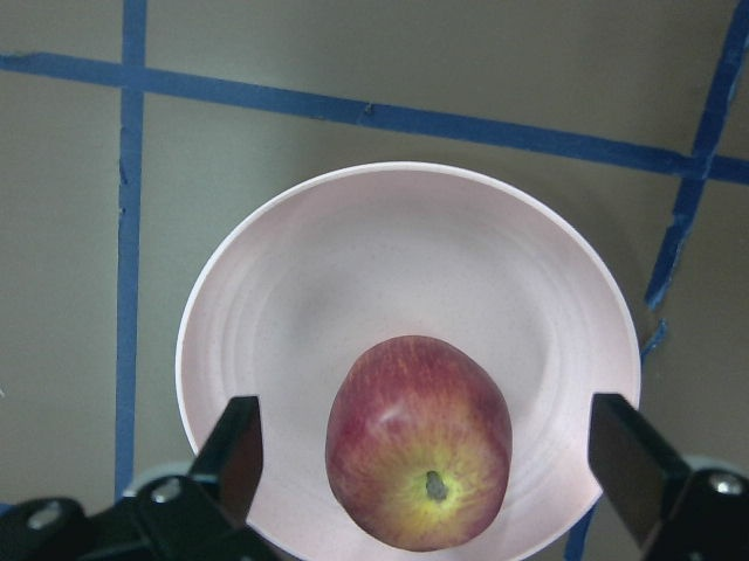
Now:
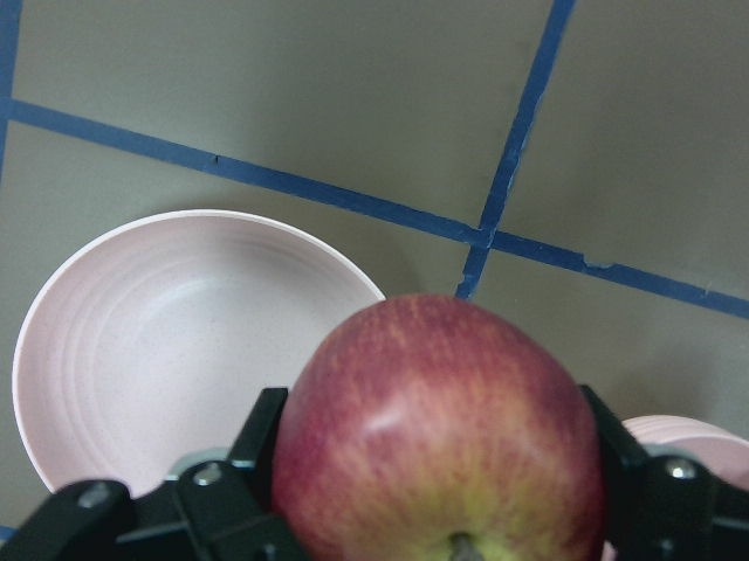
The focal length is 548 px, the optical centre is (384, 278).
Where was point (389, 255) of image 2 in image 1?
[579, 200]
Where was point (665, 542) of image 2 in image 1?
on the gripper
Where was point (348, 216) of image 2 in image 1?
[527, 158]
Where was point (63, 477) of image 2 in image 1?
hidden
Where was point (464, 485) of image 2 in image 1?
moved
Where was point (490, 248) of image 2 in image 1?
[707, 178]
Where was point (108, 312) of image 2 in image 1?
[265, 295]
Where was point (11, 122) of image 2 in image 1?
[146, 94]
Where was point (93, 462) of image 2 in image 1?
hidden
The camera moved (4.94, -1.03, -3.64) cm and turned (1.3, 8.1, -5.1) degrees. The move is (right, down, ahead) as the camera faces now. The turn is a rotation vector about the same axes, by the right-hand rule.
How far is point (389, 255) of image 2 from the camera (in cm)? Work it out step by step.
Same point in image 1: (579, 200)
Lens distortion: small
Corrected for the turn = (579, 200) rotated by (-1.3, -8.1, 5.1) degrees = (500, 229)
Parallax in x = 500 − 389 = 111 px
Pixels from centre = 500 − 384 = 116 px
Depth = (focal length × move right − pixels from centre × move ahead) ÷ parallax = (548 × 4.94 − 116 × (-3.64)) ÷ 111 = (2707.12 − (-422.24)) ÷ 111 = 3129.36 ÷ 111 = 28.2 cm
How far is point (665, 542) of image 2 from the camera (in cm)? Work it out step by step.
Same point in image 1: it moves with the camera, so can't triangulate
Depth ≈ 7.8 cm
